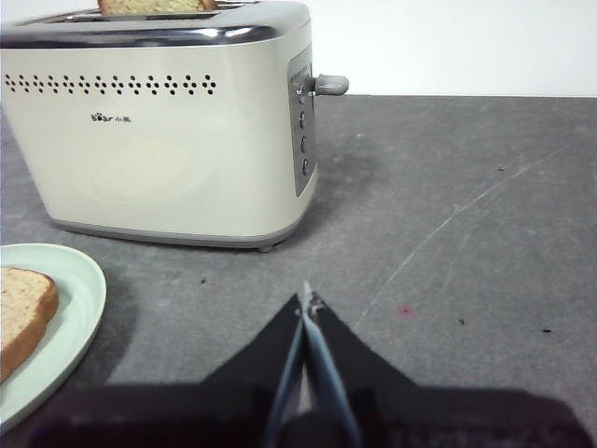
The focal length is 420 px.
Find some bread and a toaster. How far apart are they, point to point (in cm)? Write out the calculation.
Bread: at (30, 293), depth ~ 30.4 cm
Toaster: at (162, 126), depth ~ 30.3 cm
Difference in the image plane ~ 15.3 cm
Depth difference = 30.4 - 30.3 = 0.1 cm
Distance = sqrt(difference in the image plane**2 + depth difference**2) = sqrt(15.3**2 + 0.1**2) = 15.3 cm
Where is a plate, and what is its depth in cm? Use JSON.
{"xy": [77, 275], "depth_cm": 33.0}
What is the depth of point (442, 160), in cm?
51.1
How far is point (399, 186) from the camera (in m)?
0.46
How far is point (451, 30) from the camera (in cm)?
67.0
